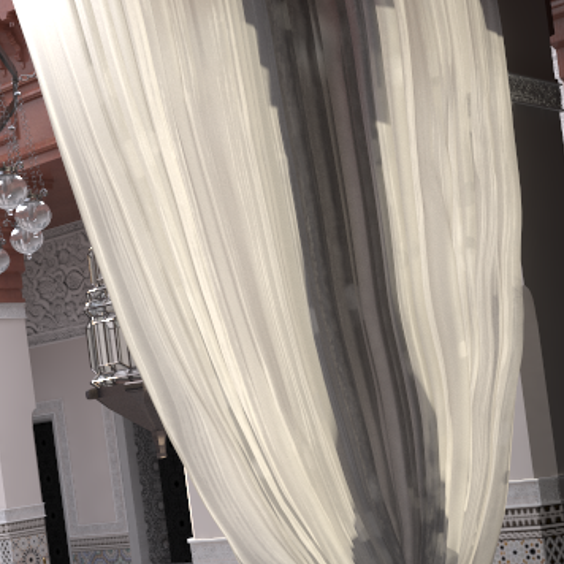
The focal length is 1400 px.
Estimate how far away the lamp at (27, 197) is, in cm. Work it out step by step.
Edges: (17, 99), (16, 251)
True span ≈ 36.7 cm
Span in the image = √((17 − 16)² + (251 − 99)²) = 152 px
Depth = focal length × true span / span in the image = 1400 × 36.7 / 152 = 338.0 cm
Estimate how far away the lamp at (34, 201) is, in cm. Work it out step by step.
Edges: (17, 80), (16, 230)
True span ≈ 32.8 cm
Span in the image = √((17 − 16)² + (230 − 80)²) = 150 px
Depth = focal length × true span / span in the image = 1400 × 32.8 / 150 = 306.1 cm
